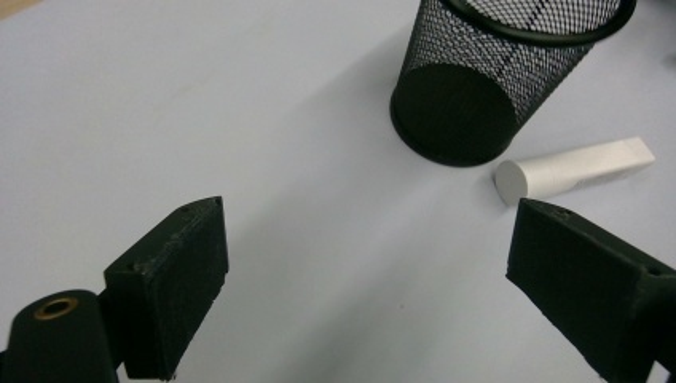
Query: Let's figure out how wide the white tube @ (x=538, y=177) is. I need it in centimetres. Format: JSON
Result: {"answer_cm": 2.0}
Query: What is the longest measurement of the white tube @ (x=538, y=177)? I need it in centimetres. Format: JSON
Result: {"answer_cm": 9.4}
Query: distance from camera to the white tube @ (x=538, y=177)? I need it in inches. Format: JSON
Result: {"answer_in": 7.5}
